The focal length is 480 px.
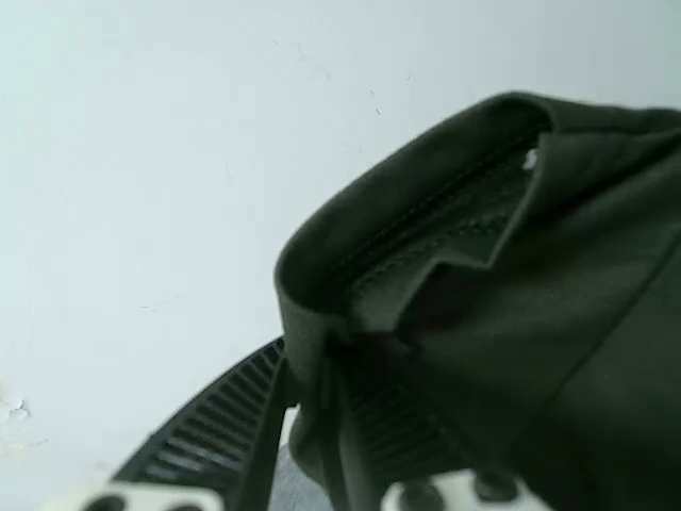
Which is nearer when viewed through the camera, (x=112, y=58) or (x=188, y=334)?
(x=112, y=58)

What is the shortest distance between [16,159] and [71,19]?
4.10 inches

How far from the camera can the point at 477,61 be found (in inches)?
13.24

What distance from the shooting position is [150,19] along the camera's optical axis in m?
0.307

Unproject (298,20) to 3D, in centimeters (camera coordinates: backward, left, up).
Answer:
(-31.4, 2.6, 15.3)

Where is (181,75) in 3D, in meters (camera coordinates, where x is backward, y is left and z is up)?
(-0.325, 0.106, 0.122)

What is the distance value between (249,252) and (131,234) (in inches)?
3.57

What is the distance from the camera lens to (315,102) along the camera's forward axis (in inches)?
13.25

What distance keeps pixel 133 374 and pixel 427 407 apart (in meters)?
0.368

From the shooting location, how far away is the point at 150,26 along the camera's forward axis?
309 mm

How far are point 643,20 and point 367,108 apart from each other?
20.7 centimetres

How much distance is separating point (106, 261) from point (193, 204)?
8.3 cm

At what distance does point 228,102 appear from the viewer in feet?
1.095

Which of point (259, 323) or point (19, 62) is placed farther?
point (259, 323)

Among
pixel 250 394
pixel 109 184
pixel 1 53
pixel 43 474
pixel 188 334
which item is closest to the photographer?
pixel 250 394

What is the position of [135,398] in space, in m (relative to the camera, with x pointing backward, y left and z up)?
(-0.421, 0.177, -0.124)

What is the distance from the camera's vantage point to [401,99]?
34.0 cm

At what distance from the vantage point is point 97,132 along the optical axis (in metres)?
0.336

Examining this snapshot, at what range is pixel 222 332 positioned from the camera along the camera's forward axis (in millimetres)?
402

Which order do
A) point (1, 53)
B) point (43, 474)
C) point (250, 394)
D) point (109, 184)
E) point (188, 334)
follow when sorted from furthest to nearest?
point (43, 474)
point (188, 334)
point (109, 184)
point (1, 53)
point (250, 394)

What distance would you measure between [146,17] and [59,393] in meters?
0.312

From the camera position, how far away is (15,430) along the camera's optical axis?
0.422 metres
